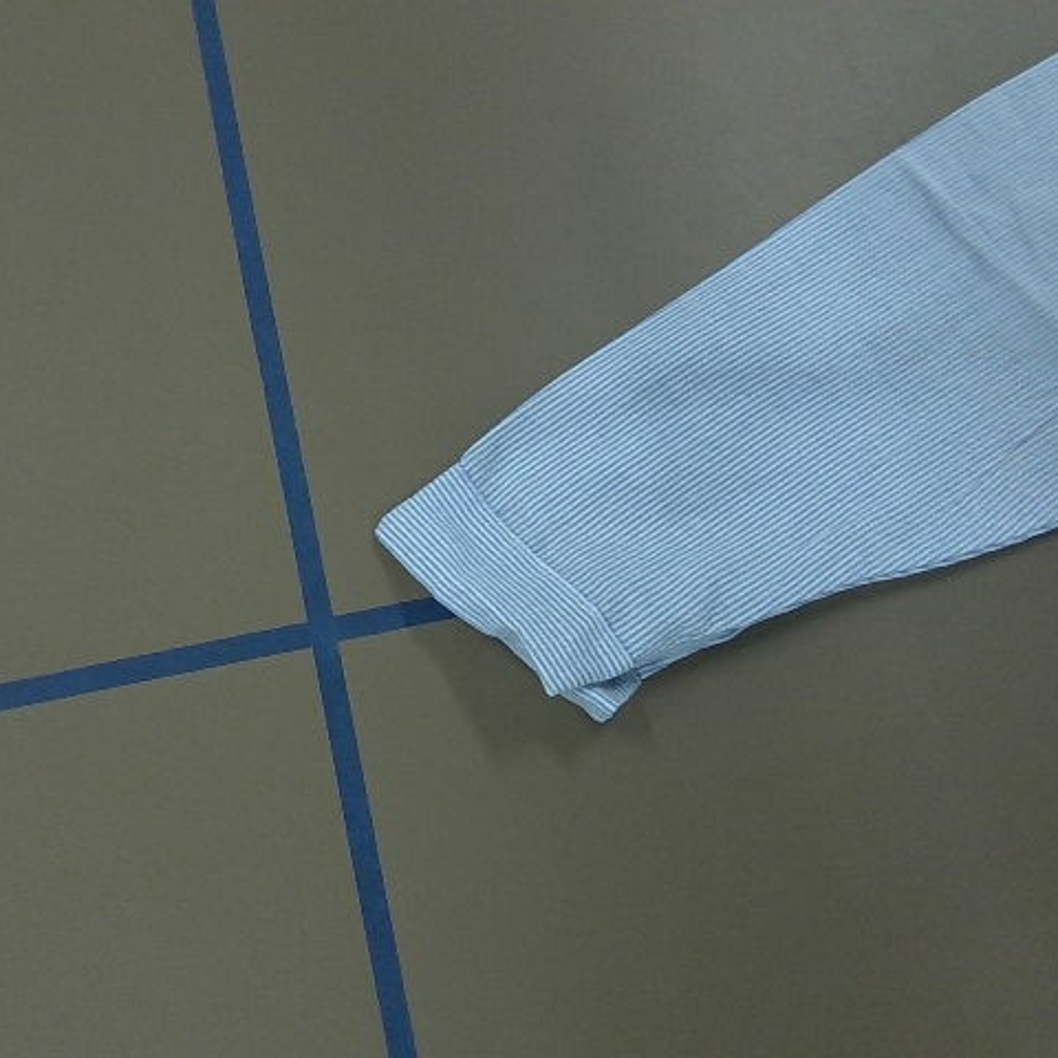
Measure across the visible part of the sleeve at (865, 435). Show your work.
Real size ≈ 15.1 cm
Edge pixels: (746, 256), (950, 563)
Apparent size = √((950 - 746)² + (563 - 256)²) = 369 px
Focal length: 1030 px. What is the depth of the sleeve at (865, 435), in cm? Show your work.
Distance = focal length × real size / apparent size = 1030 × 15.1 / 369 = 42.1 cm
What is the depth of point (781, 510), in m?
0.411
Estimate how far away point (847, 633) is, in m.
0.404
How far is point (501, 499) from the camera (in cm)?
40.3
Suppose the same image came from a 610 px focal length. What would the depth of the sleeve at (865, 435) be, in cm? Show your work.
Distance = focal length × real size / apparent size = 610 × 15.1 / 369 = 25.0 cm
